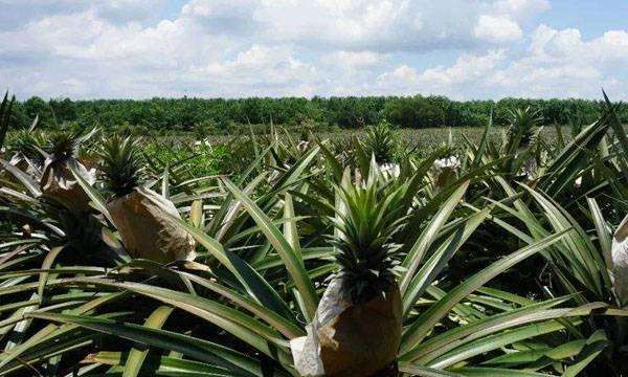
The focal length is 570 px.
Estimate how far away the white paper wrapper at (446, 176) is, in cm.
285.4
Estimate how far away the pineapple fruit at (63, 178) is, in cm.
253.7
